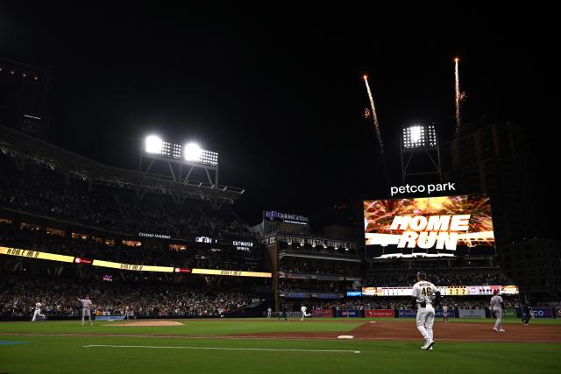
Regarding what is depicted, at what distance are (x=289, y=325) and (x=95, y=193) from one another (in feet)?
141

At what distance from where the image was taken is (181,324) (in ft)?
104

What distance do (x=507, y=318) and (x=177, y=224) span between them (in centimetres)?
4742

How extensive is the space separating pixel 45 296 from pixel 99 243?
569 inches

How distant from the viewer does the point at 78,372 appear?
8.07 meters

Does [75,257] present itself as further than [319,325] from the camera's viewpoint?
Yes

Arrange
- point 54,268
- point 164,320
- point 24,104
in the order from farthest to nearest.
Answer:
point 24,104
point 54,268
point 164,320

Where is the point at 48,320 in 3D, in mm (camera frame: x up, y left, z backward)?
(-12999, 22620, -39281)

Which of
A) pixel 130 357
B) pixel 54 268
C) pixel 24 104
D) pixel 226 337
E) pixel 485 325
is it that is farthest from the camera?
pixel 24 104

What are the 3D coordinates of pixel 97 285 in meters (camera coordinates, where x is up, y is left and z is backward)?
(-12.78, 23.79, -52.41)

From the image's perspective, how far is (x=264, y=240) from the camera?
75.6m

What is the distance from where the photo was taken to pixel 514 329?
2270 centimetres

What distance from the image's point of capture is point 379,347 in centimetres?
1283

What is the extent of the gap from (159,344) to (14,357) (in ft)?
15.3

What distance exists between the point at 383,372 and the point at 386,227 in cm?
6106

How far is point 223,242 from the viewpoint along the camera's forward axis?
6862cm

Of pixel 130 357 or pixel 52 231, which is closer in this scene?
pixel 130 357

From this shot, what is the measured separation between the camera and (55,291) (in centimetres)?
4575

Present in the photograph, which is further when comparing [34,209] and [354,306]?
[354,306]

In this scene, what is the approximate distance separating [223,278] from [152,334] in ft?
161

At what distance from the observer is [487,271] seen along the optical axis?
66.1 metres

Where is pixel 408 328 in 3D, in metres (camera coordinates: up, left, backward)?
(-8.95, -8.15, -25.55)

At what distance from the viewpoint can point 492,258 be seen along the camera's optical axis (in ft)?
218
